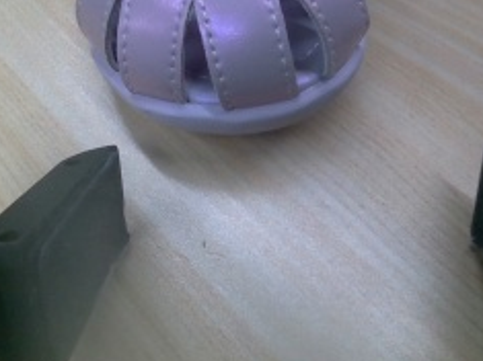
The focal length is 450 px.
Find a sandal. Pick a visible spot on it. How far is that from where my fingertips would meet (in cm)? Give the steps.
Where the fingertips would meet: pixel (295, 169), depth ≈ 11.2 cm
Sandal: pixel (223, 17), depth ≈ 8.6 cm
Ahead = object depth - fingertip depth = 8.6 - 11.2 = -2.6 cm
Right of the fingertips ≈ -1.6 cm
Down from the fingertips ≈ -3.1 cm
Total distance = √(ahead² + right² + down²) = √((-2.6)² + (-1.6)² + (-3.1)²) = 4.4 cm
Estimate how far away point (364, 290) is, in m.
0.097
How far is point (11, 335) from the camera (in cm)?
6.1
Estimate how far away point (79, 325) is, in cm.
7.2
